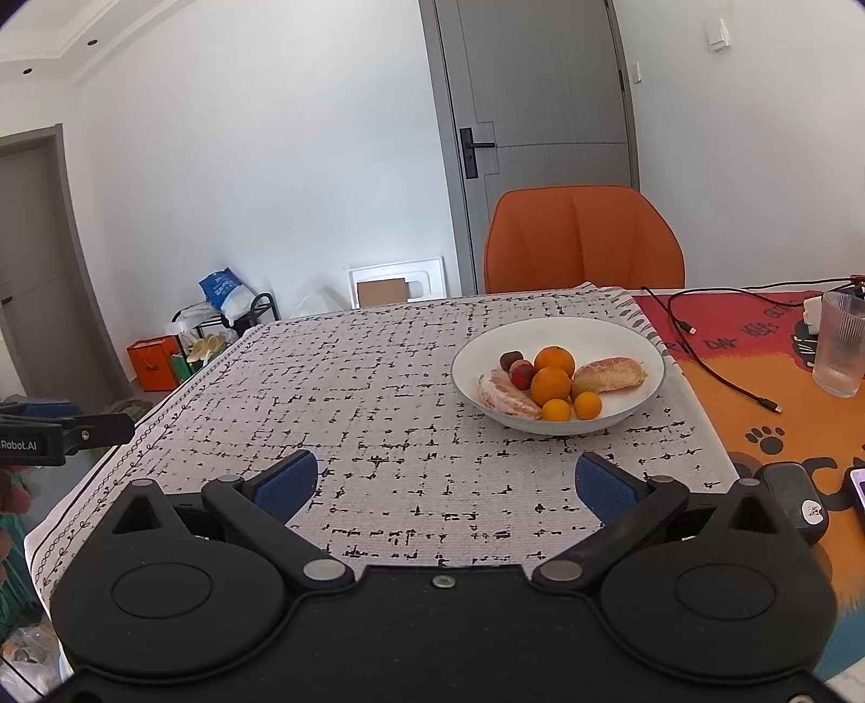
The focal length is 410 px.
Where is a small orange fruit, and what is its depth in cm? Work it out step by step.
Position in the image: (551, 382)
Edges: (530, 392), (569, 378)
Size in the image = √((569 − 530)² + (392 − 378)²) = 41 px
Physical size ≈ 3.8 cm
Depth = focal length × physical size / size in the image = 410 × 3.8 / 41 = 38.0 cm
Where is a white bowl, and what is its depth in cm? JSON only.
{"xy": [593, 340], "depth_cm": 43.3}
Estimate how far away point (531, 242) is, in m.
0.87
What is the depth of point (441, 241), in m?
1.85
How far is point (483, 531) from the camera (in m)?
0.26
